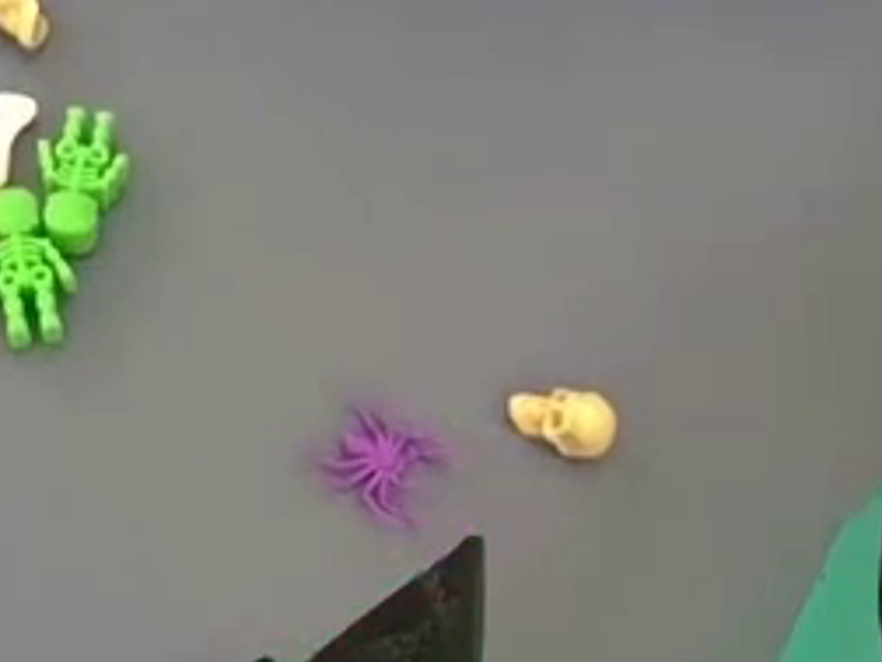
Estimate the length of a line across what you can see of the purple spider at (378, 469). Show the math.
Real size ≈ 2.0 cm
Endpoints: (362, 506), (398, 426)
Apparent size = sqrt((398 - 362)^2 + (506 - 426)^2) = 88 px
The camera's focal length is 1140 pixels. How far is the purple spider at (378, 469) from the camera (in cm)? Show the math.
Depth = focal length * real size / apparent size = 1140 * 2.0 / 88 = 25.9 cm
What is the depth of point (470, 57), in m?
0.310
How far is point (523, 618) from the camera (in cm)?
25.0
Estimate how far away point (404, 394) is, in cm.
26.3
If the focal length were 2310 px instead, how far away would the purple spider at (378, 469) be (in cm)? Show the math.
Depth = focal length * real size / apparent size = 2310 * 2.0 / 88 = 52.5 cm
